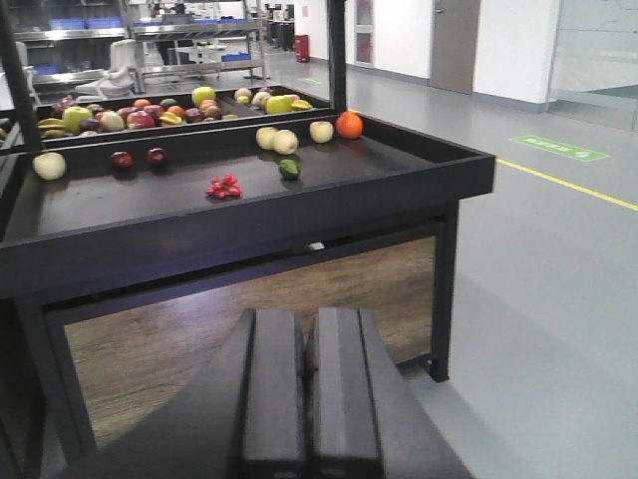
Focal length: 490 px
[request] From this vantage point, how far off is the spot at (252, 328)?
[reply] 4.2 in
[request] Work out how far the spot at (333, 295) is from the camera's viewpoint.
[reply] 49.6 in
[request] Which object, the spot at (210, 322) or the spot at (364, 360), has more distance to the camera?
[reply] The spot at (210, 322)
